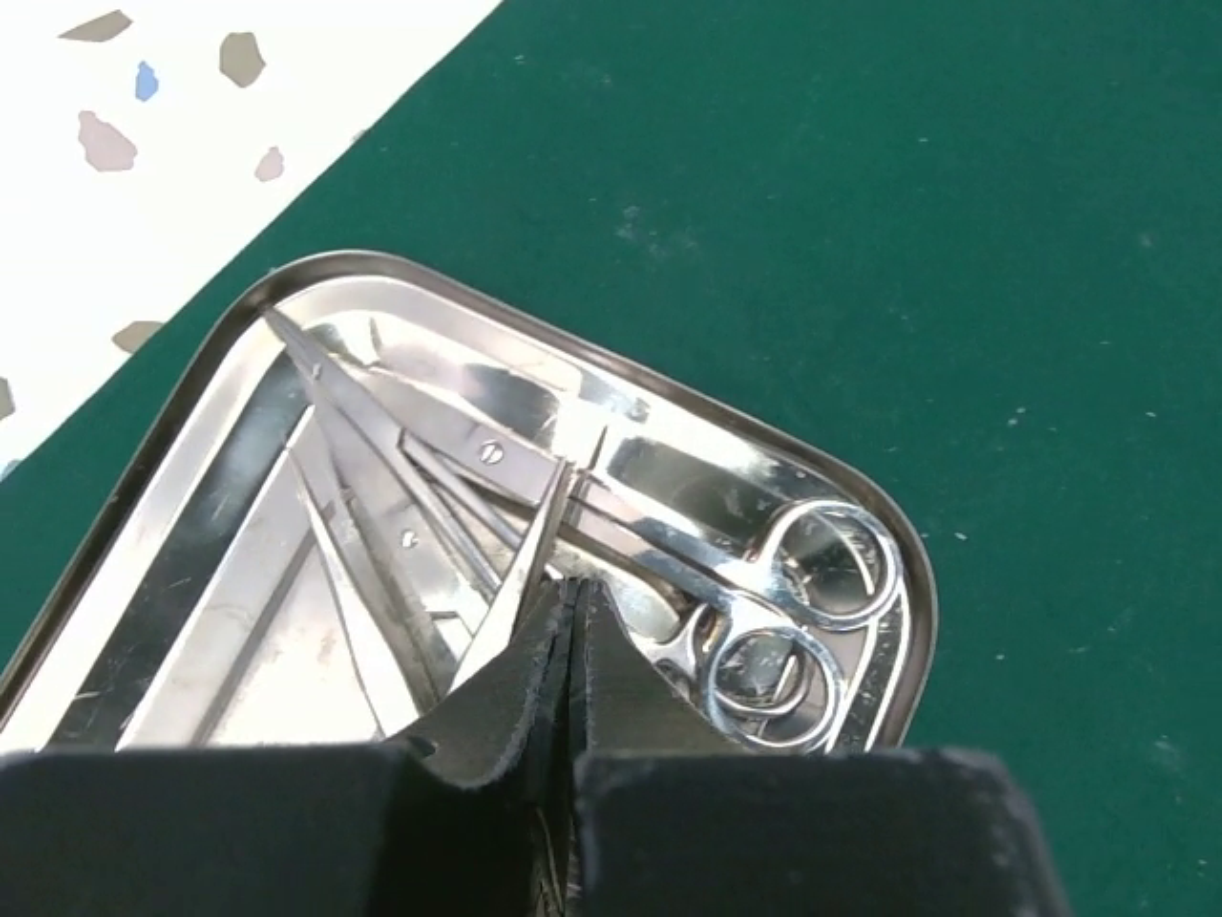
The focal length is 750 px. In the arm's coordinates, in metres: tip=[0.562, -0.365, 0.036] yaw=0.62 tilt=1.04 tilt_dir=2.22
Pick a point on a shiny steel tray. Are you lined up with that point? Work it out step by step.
Shiny steel tray: at (193, 629)
Spot straight below the gripper: (586, 589)
Error right in the image: about -0.085 m
Error up in the image: about -0.009 m
Image right, in the arm's axes = (cos(yaw), sin(yaw)) = (cos(0.62), sin(0.62)) = (0.814, 0.581)
Image up, in the arm's axes = (-sin(yaw), cos(yaw)) = (-0.581, 0.814)
Move = error right * image right + error up * image up = -0.085 * (0.814, 0.581) + (-0.009) * (-0.581, 0.814) = (-0.064, -0.057) m
Target = tip + move = (0.562, -0.365) + (-0.064, -0.057) = (0.498, -0.422) m
Distance to move = sqrt((-0.064)^2 + (-0.057)^2) = 0.086 m
Lined up (within 0.02 m)? 0.086 >= 0.02, so no
